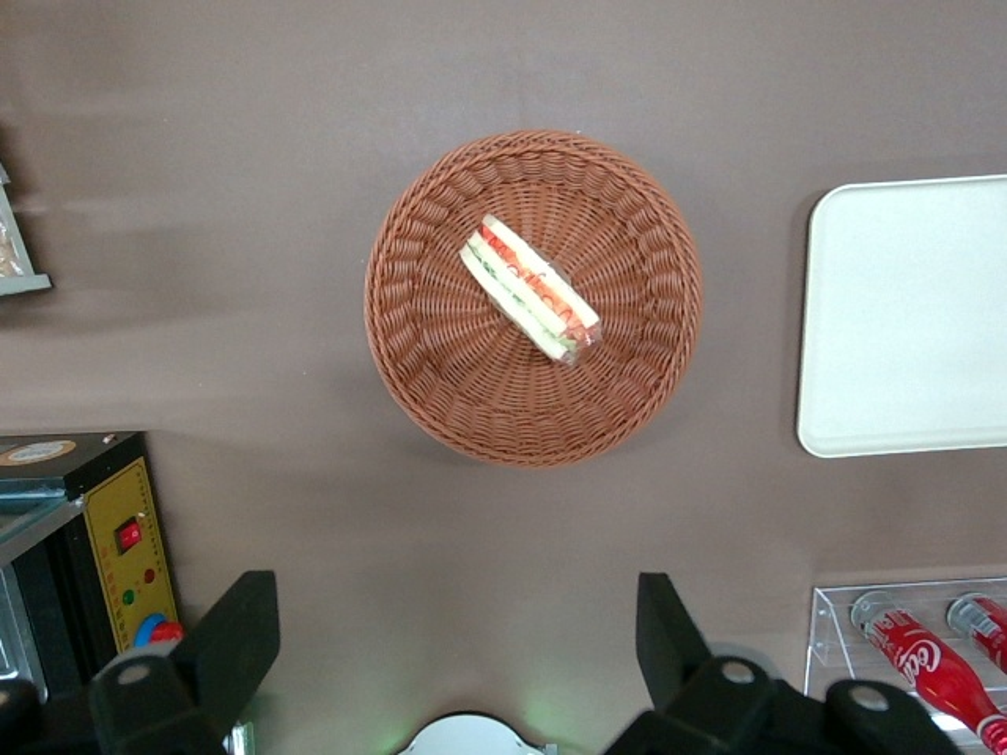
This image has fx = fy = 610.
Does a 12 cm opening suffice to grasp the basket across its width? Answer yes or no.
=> no
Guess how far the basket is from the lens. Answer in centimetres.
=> 58.3 cm
